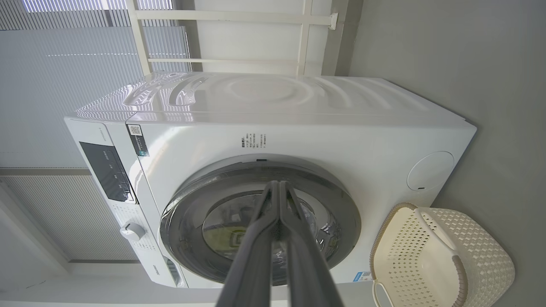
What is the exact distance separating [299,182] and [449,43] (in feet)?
1.633

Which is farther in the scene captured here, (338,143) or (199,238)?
(199,238)

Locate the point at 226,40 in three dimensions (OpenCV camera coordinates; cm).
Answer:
(-23.8, -57.8, 105.0)

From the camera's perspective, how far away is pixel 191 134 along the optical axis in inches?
14.59

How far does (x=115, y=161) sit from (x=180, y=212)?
160 millimetres

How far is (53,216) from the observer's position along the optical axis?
148.7 centimetres

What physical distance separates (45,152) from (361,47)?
6.337 ft

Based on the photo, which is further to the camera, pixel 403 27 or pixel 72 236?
pixel 72 236

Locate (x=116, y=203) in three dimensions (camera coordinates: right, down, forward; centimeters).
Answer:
(-35.1, 11.2, 45.6)

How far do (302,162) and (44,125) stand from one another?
1628 mm

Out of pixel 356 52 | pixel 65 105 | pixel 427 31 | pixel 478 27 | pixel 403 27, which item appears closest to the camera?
pixel 478 27

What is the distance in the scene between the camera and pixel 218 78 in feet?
1.974

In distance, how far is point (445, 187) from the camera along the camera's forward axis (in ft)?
1.602

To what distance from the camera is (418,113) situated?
43.6cm

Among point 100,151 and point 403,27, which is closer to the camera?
point 100,151

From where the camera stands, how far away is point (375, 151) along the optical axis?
0.406 metres

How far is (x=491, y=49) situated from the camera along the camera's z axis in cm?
38.0

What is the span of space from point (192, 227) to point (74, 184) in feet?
4.812

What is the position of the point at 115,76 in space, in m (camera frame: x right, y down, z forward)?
(-0.827, -0.403, 1.065)

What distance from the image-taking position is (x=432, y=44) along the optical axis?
52.6 centimetres

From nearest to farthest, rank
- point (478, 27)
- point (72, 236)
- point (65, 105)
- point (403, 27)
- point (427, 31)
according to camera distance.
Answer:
point (478, 27) < point (427, 31) < point (403, 27) < point (65, 105) < point (72, 236)

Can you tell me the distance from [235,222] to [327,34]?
1030 millimetres

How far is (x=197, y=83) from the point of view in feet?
1.809
